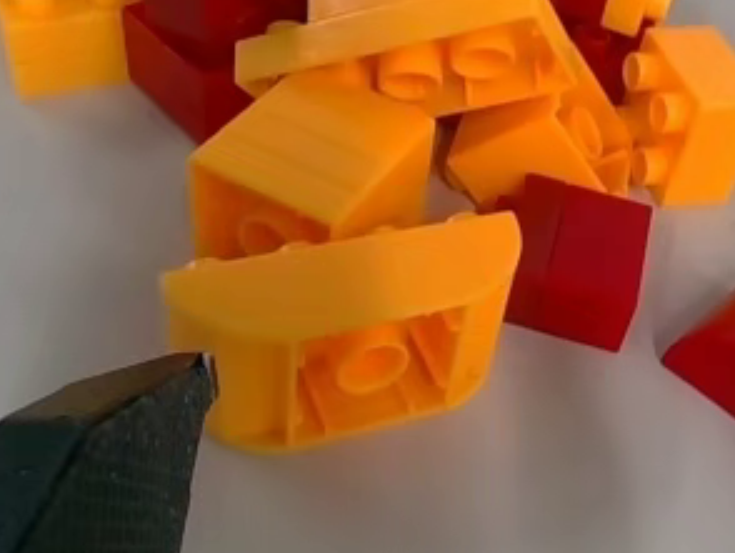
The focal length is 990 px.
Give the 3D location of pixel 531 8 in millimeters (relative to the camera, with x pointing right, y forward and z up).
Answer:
(28, 168, 46)

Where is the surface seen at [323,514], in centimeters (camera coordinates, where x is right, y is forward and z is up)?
(-0.7, 15.6, -3.7)

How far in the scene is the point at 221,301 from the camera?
5.55 inches

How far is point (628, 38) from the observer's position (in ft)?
0.691

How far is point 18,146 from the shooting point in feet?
0.695

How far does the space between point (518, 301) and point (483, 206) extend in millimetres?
28

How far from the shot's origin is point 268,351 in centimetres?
14.0

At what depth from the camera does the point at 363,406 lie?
0.509 ft

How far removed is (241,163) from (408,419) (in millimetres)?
50

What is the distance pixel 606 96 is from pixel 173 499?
13.7 cm

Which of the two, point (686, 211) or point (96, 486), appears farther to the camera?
point (686, 211)

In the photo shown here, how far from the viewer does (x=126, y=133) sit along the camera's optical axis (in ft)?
0.710

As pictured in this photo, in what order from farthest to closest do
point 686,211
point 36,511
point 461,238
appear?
point 686,211 > point 461,238 > point 36,511

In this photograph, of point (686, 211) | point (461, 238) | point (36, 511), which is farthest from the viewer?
point (686, 211)

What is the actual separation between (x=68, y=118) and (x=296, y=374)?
103mm

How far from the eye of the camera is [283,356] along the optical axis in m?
0.139

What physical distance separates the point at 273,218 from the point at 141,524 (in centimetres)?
7.8

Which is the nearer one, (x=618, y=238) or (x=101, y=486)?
(x=101, y=486)

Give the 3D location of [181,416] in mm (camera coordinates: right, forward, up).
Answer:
(-17, 97, -13)

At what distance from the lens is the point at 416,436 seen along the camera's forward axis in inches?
6.59

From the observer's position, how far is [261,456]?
0.163 metres

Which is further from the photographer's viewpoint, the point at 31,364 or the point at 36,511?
the point at 31,364
